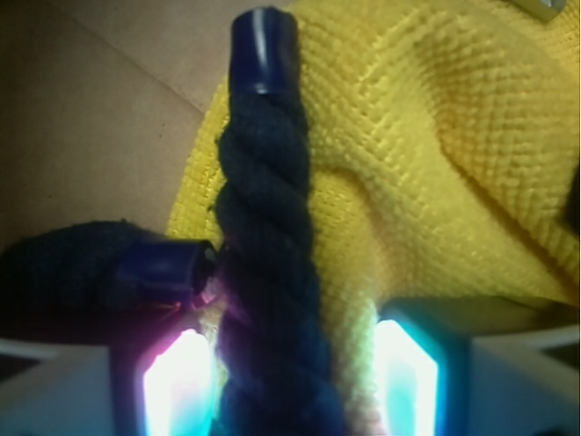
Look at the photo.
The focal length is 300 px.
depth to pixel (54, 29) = 2.8 inches
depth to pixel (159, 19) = 2.6 inches
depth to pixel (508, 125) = 2.1 inches
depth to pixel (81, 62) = 2.7 inches
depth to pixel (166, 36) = 2.6 inches
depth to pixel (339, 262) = 2.6 inches
